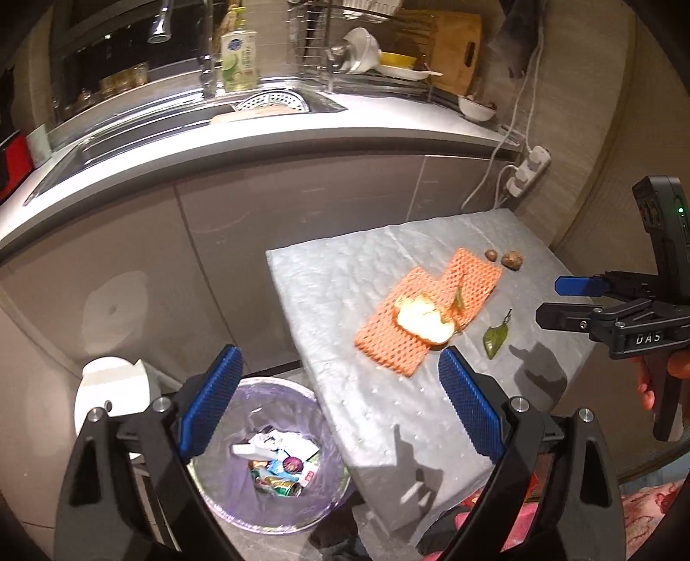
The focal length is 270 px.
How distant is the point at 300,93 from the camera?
0.623 metres

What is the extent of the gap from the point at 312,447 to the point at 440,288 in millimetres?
468

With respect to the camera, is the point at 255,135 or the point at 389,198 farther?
the point at 389,198

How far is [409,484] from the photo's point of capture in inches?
7.62

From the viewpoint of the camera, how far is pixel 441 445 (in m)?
0.221

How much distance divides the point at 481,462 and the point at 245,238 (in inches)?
19.18

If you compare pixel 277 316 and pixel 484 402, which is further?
pixel 277 316

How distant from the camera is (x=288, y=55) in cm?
62.6

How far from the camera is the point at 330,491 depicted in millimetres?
308

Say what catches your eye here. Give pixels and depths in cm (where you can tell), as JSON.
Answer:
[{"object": "white stool", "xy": [107, 388]}, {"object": "green leaf", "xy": [493, 339], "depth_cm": 29.5}, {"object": "soap bottle", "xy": [236, 61]}, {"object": "round trash bin", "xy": [225, 496], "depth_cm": 29.0}, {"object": "kitchen counter", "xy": [302, 134], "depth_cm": 34.5}]

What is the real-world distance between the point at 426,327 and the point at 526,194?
576 millimetres

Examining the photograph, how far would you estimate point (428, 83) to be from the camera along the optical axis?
632mm

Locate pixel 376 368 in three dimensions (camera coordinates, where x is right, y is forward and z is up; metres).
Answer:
(0.040, 0.278, -0.096)

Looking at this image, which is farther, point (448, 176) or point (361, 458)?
point (448, 176)

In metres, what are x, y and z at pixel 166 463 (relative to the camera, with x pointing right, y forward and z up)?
(-0.043, 0.043, -0.045)

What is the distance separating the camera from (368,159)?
428mm

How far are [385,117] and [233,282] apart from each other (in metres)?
0.450

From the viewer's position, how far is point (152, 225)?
34.3 centimetres
